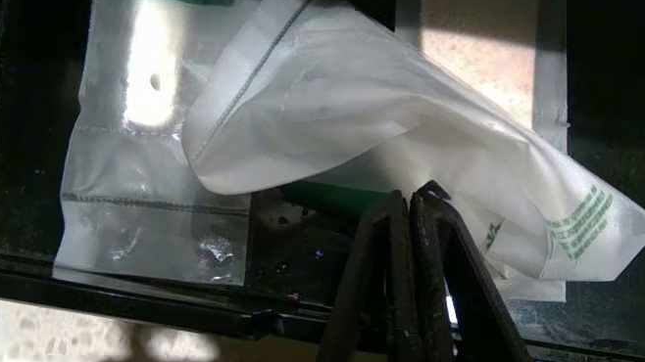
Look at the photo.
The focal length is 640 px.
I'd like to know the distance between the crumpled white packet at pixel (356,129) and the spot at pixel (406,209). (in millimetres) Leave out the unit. 19
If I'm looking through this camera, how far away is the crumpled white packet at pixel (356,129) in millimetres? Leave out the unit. 126
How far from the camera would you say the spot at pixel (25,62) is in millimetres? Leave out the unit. 152
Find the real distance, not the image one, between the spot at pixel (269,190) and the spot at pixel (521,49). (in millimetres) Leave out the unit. 64
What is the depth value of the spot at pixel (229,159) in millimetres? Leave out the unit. 132
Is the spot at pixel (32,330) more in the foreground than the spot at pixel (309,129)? no
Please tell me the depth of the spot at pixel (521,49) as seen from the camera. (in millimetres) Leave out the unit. 143
